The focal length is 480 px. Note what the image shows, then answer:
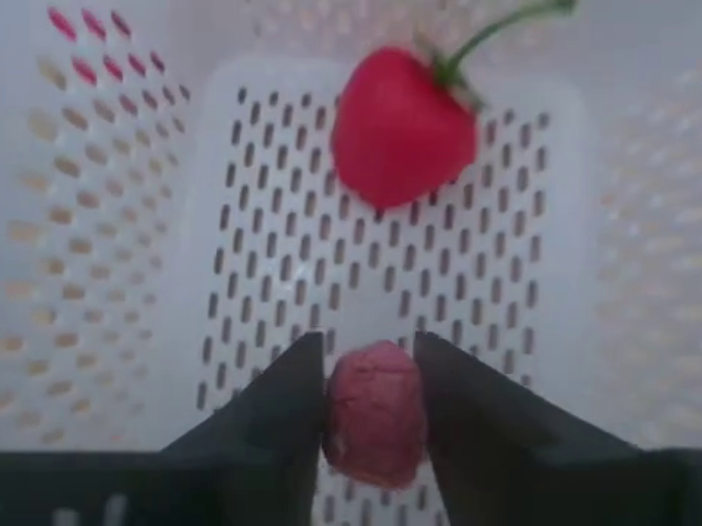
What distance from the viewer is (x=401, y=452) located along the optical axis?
86 mm

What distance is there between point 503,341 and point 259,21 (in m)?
0.129

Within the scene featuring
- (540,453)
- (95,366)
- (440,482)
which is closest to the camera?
(540,453)

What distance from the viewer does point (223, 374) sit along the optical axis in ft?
0.476

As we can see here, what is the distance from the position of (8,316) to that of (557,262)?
0.464 ft

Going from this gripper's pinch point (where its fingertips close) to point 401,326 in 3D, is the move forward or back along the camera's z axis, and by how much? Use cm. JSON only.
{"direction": "forward", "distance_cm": 3.7}

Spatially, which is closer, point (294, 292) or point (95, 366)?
point (95, 366)

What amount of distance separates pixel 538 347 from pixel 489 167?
0.058 metres

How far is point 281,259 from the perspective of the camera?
0.488 ft

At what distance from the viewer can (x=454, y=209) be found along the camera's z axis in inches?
5.93

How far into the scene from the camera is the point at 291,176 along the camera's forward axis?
0.152m

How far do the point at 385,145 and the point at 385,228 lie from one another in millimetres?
29

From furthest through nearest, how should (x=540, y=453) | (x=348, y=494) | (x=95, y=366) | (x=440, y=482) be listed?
(x=348, y=494)
(x=95, y=366)
(x=440, y=482)
(x=540, y=453)

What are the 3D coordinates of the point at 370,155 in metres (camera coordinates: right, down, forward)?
(0.005, -0.030, 0.133)

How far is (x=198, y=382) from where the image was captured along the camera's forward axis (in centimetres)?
14.5

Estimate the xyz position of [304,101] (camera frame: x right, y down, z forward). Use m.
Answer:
(-0.015, -0.054, 0.157)

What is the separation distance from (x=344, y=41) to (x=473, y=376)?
0.121 m

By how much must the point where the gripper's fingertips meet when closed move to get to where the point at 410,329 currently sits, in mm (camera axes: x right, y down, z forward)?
(12, 1, 37)

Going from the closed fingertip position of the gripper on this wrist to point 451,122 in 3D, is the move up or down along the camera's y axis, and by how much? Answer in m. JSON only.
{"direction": "up", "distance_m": 0.057}

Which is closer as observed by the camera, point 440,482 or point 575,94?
point 440,482

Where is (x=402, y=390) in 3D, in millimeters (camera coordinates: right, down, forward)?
(10, 24, 88)

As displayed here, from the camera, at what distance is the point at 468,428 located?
0.075m

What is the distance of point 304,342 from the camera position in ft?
0.320

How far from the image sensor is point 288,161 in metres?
0.153

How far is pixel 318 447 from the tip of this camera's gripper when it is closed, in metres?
0.029

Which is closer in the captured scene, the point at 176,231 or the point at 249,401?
the point at 249,401

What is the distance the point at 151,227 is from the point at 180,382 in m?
0.049
